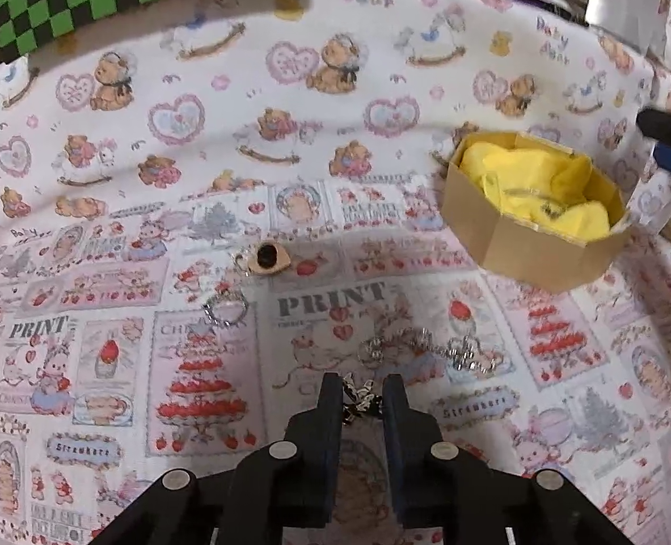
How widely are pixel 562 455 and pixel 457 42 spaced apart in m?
0.230

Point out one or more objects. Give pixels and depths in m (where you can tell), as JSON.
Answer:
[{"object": "cardboard octagonal box", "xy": [536, 205]}, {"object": "sparkly ring", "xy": [227, 307]}, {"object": "dark stone", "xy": [266, 258], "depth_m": 0.186}, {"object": "silver chain", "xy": [427, 343]}]

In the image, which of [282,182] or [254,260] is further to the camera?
[282,182]

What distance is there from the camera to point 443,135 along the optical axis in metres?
0.222

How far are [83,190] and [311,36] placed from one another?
0.183 meters

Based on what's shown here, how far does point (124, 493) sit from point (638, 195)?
512mm

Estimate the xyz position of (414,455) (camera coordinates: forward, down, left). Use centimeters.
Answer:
(7.1, 4.2, -1.8)

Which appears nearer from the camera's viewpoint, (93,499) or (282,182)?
(93,499)

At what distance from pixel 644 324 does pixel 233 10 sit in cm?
30.0

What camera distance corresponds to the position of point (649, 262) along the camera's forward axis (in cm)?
20.5

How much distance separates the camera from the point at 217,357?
147 millimetres

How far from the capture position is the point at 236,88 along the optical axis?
174 mm

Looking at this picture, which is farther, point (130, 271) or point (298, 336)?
point (130, 271)

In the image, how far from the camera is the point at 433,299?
169mm

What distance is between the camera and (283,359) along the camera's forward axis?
0.148m

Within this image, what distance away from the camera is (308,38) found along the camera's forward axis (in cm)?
15.9

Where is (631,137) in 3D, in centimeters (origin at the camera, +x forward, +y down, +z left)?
(22.2, -13.5, -27.5)

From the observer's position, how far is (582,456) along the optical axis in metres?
0.109
